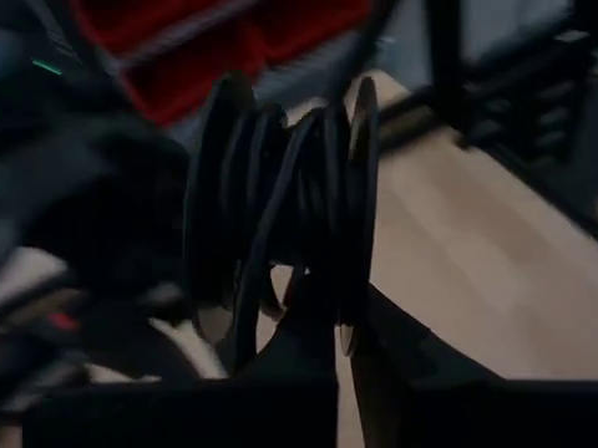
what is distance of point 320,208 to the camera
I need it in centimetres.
10
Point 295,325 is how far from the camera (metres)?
0.08
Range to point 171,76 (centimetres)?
159
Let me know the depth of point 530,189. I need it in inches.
16
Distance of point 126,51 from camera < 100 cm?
No
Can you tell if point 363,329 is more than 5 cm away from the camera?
Yes
